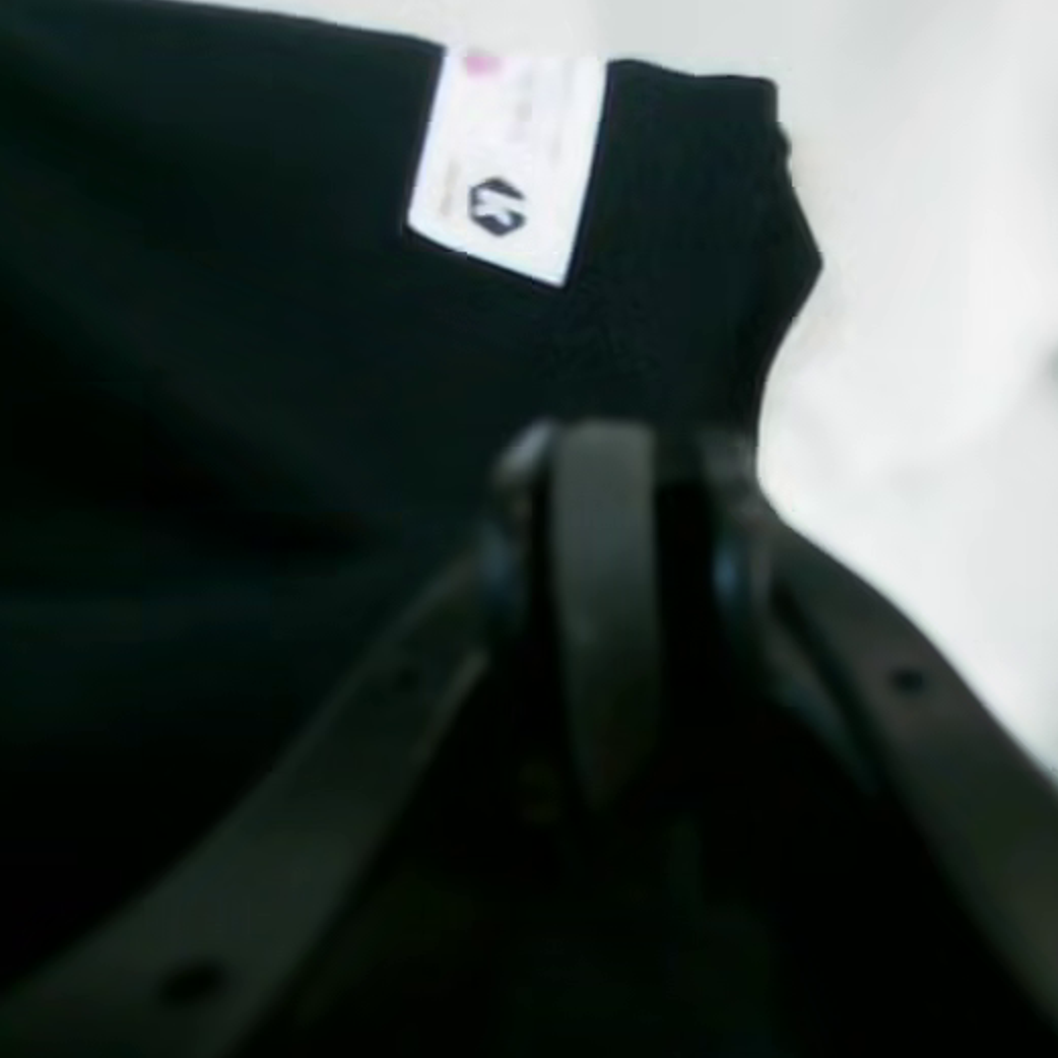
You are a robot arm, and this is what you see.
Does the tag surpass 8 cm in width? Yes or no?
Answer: no
